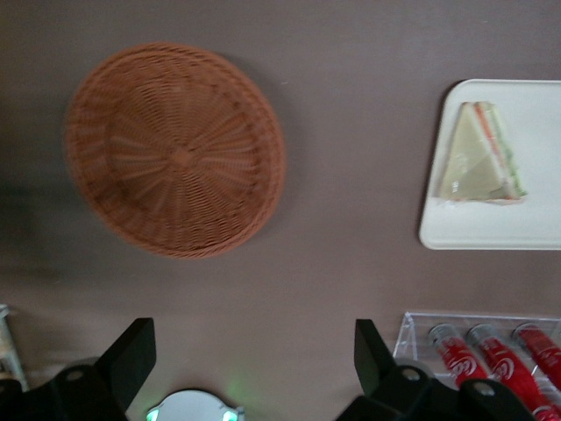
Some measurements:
If the sandwich were shoved to the left across the picture, would it head toward the edge or the middle?
[A] the edge
[B] the middle
=> [B] the middle
When the wicker basket located at column 176, row 146 is dragged toward the photo's centre, which side of it trails, left or right?
[A] right
[B] left
=> [B] left
